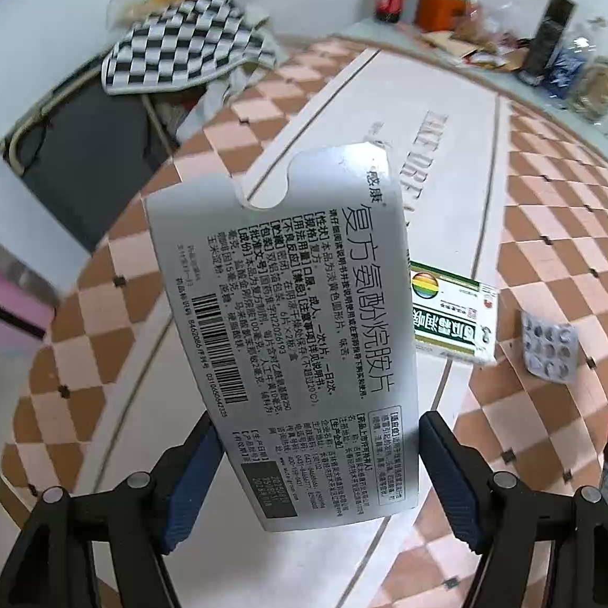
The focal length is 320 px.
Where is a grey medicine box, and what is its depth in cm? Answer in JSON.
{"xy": [286, 339], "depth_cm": 8.0}
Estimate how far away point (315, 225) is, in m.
0.070
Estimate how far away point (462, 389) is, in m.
0.243
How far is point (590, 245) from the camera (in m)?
0.299
